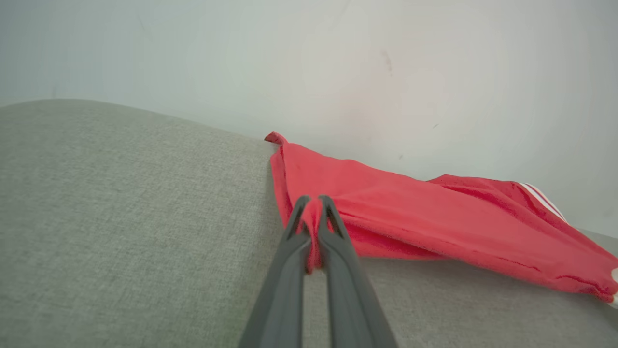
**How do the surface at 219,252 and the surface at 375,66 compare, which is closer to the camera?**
surface at 219,252

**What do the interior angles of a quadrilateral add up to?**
They add up to 360 degrees.

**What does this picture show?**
A gripper is pinching part of a piece of cloth that lies on a soft-looking surface next to a plain wall.

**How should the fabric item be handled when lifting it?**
Grip a fold firmly and lift slowly so it doesn't slip or snag.

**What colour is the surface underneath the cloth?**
Grey, slightly greenish

